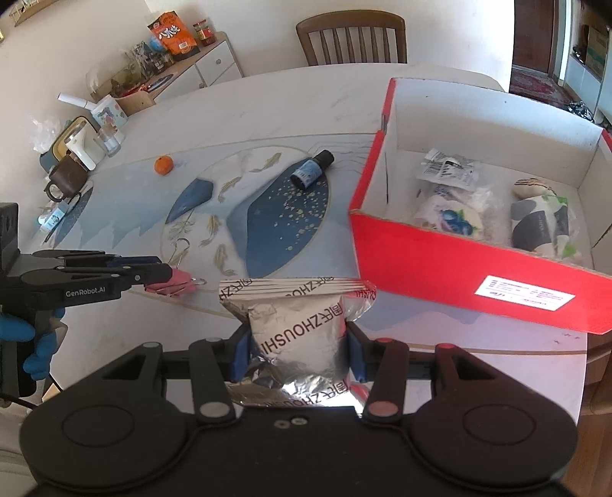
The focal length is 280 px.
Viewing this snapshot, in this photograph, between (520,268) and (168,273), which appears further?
(168,273)

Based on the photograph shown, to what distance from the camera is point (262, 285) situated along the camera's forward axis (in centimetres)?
13.6

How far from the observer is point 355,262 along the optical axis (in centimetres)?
28.2

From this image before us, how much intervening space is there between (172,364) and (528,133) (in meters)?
0.389

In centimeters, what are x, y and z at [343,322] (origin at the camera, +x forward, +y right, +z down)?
(12.9, 2.0, 2.9)

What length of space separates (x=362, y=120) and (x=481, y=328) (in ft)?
1.136

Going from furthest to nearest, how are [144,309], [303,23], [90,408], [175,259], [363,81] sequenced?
1. [303,23]
2. [363,81]
3. [175,259]
4. [144,309]
5. [90,408]

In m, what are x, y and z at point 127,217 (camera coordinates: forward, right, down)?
(0.443, -0.309, -0.078)

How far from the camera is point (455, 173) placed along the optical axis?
247 millimetres

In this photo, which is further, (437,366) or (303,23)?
(303,23)

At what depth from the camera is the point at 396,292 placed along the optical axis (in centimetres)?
25.1

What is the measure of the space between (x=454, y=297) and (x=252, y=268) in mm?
207

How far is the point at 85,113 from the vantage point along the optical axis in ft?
2.228

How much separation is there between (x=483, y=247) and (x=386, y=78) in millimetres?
479

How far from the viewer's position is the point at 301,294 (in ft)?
0.426

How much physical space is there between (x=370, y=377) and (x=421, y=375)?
0.061 ft

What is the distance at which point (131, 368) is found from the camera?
2.81 inches

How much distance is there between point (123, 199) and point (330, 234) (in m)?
0.434

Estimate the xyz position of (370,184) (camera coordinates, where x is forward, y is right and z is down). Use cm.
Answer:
(19.5, 5.1, -5.5)

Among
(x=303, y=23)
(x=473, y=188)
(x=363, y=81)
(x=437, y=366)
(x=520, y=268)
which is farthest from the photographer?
(x=303, y=23)

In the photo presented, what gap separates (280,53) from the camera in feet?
3.528

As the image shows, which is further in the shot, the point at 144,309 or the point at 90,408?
the point at 144,309

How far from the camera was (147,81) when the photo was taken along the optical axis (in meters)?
0.934
